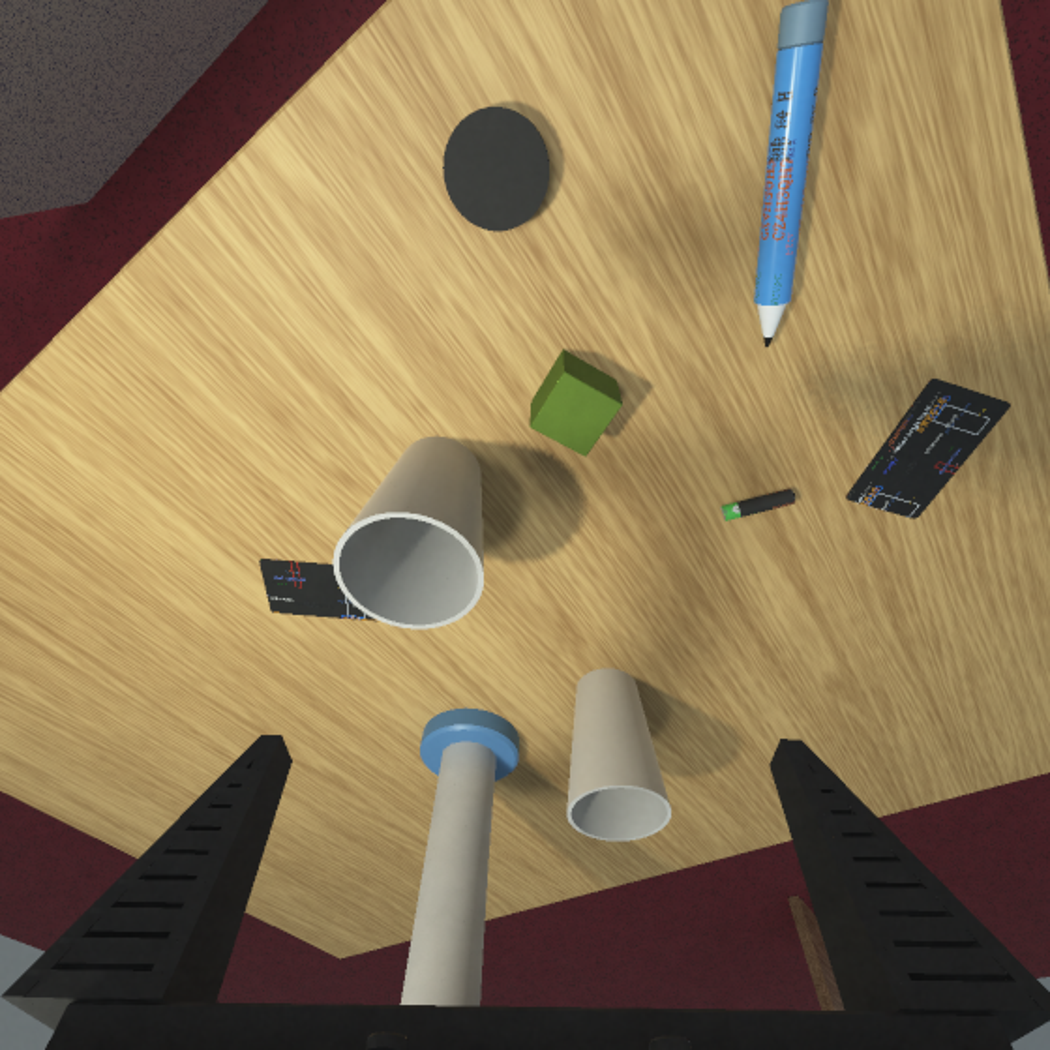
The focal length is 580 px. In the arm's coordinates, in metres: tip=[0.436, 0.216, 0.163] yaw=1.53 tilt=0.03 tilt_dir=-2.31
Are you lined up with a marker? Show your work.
Marker: pixel (788, 156)
Going straight down, the gripper lands at: (542, 340)
Error right in the image ~ 0.108 m
Error up in the image ~ 0.088 m
Image right, in the arm's axes = (cos(yaw), sin(yaw)) = (cos(1.53), sin(1.53)) = (0.041, 0.999)
Image up, in the arm's axes = (-sin(yaw), cos(yaw)) = (-0.999, 0.041)
Move = error right * image right + error up * image up = 0.108 * (0.041, 0.999) + 0.088 * (-0.999, 0.041) = (-0.083, 0.112) m
Goal = tip + move = (0.436, 0.216) + (-0.083, 0.112) = (0.353, 0.328) m
Distance to move = sqrt((-0.083)**2 + 0.112**2) = 0.139 m
Lined up (within 0.02 m)? 0.139 >= 0.02, so no
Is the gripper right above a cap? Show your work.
Cap: pixel (495, 169)
Going straight down, the gripper lands at: (542, 340)
Error right in the image ~ -0.023 m
Error up in the image ~ 0.083 m
Image right, in the arm's axes = (cos(yaw), sin(yaw)) = (cos(1.53), sin(1.53)) = (0.041, 0.999)
Image up, in the arm's axes = (-sin(yaw), cos(yaw)) = (-0.999, 0.041)
Move = error right * image right + error up * image up = -0.023 * (0.041, 0.999) + 0.083 * (-0.999, 0.041) = (-0.084, -0.020) m
Goal = tip + move = (0.436, 0.216) + (-0.084, -0.020) = (0.352, 0.196) m
Distance to move = sqrt((-0.084)**2 + (-0.020)**2) = 0.086 m
Lined up (within 0.02 m)? 0.086 >= 0.02, so no
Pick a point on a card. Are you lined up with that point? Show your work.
Card: pixel (927, 449)
Going straight down, the gripper lands at: (542, 340)
Error right in the image ~ 0.237 m
Error up in the image ~ -0.064 m
Image right, in the arm's axes = (cos(yaw), sin(yaw)) = (cos(1.53), sin(1.53)) = (0.041, 0.999)
Image up, in the arm's axes = (-sin(yaw), cos(yaw)) = (-0.999, 0.041)
Move = error right * image right + error up * image up = 0.237 * (0.041, 0.999) + (-0.064) * (-0.999, 0.041) = (0.074, 0.234) m
Goal = tip + move = (0.436, 0.216) + (0.074, 0.234) = (0.510, 0.450) m
Distance to move = sqrt(0.074**2 + 0.234**2) = 0.245 m
Lined up (within 0.02 m)? 0.245 >= 0.02, so no
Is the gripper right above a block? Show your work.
Block: pixel (574, 404)
Going straight down, the gripper lands at: (542, 340)
Error right in the image ~ 0.017 m
Error up in the image ~ -0.022 m
Image right, in the arm's axes = (cos(yaw), sin(yaw)) = (cos(1.53), sin(1.53)) = (0.041, 0.999)
Image up, in the arm's axes = (-sin(yaw), cos(yaw)) = (-0.999, 0.041)
Move = error right * image right + error up * image up = 0.017 * (0.041, 0.999) + (-0.022) * (-0.999, 0.041) = (0.023, 0.016) m
Goal = tip + move = (0.436, 0.216) + (0.023, 0.016) = (0.459, 0.232) m
Distance to move = sqrt(0.023**2 + 0.016**2) = 0.028 m
Lined up (within 0.02 m)? 0.028 >= 0.02, so no
